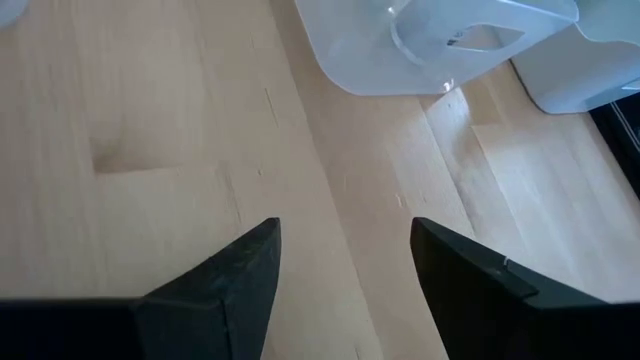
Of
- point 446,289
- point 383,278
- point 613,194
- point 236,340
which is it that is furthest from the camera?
point 613,194

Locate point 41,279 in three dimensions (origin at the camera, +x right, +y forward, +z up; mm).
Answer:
(-86, 99, -30)

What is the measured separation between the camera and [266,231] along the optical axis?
8.9 cm

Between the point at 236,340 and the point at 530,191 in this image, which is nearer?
the point at 236,340

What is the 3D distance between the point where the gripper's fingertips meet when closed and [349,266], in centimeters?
4.7

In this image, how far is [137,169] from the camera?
12.4 cm

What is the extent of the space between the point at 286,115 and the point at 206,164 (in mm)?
52

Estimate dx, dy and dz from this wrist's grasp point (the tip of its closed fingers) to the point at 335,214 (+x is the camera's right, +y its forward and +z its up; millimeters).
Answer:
(-3, 50, 2)

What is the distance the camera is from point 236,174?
5.64 inches

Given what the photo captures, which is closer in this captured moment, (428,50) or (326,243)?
(326,243)

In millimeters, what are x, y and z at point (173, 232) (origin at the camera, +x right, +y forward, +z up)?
(-55, 121, -20)

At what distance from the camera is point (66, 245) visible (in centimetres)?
10.5

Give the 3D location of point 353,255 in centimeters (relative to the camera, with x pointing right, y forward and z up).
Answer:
(1.6, 15.5, -3.6)

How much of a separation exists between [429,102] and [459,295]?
0.183 meters

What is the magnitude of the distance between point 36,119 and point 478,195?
23.7 centimetres

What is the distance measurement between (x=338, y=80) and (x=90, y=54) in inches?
4.88

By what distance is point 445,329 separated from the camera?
0.285 ft

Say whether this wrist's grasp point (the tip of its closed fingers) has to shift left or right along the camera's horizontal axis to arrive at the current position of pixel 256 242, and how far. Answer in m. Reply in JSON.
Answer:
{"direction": "left", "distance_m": 0.027}

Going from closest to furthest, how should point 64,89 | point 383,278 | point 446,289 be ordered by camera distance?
point 446,289
point 64,89
point 383,278

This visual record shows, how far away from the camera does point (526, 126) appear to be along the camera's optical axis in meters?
0.296

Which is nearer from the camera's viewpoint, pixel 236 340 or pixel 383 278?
pixel 236 340

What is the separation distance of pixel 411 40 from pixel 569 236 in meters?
0.211

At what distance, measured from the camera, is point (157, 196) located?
4.88 inches

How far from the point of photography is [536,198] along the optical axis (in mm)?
253

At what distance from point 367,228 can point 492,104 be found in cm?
19.4

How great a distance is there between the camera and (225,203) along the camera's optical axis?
13.6 centimetres

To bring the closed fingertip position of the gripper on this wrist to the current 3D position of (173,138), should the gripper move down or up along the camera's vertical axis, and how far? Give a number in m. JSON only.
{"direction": "up", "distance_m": 0.036}
